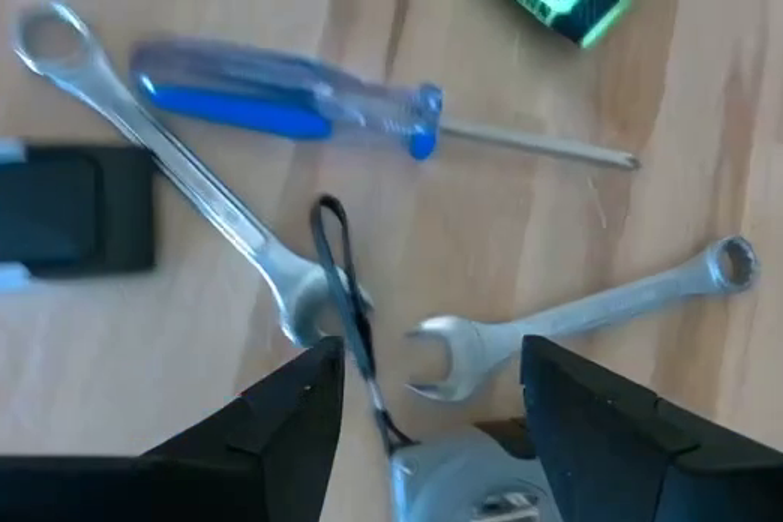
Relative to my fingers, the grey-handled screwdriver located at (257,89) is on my left.
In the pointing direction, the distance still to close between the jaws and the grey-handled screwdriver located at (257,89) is 5.8 centimetres.
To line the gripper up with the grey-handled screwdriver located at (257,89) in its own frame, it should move 5.1 centimetres to the left and 5.8 centimetres up.
